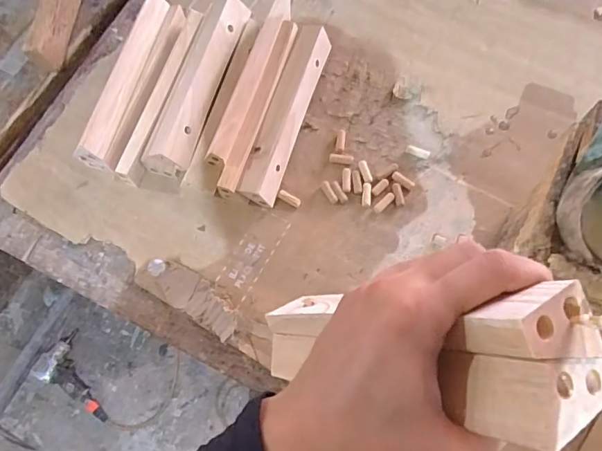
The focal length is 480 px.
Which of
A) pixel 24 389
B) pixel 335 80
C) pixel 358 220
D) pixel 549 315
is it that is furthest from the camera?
pixel 24 389

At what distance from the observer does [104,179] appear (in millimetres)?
604

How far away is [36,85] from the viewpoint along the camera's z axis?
0.67m

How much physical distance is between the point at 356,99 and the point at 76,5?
1.423ft

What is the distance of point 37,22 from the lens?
63.9 cm

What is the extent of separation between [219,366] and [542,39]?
600mm

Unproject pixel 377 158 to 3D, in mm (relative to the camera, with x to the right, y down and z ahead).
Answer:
(98, -86, 607)

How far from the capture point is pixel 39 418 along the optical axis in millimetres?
1240

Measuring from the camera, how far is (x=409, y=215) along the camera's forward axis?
58.2 cm

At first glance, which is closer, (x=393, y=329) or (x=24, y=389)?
(x=393, y=329)

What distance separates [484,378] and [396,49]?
0.55 metres

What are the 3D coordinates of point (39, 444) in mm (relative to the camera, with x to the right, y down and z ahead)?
(-679, 568, 1236)

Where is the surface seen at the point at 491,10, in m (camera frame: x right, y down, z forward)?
(0.268, -0.303, 0.671)

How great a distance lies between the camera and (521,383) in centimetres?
19.0

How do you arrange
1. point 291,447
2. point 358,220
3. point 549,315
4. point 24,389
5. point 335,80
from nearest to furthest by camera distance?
point 549,315 → point 291,447 → point 358,220 → point 335,80 → point 24,389

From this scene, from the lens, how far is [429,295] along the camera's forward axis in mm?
206

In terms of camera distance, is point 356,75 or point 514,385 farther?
point 356,75

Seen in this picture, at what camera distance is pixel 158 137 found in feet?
1.91

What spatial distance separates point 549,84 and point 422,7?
0.674ft

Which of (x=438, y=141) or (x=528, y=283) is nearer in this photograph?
(x=528, y=283)

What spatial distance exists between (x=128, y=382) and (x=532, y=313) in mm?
1291

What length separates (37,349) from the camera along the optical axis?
1282 mm

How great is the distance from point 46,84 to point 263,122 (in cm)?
33.4
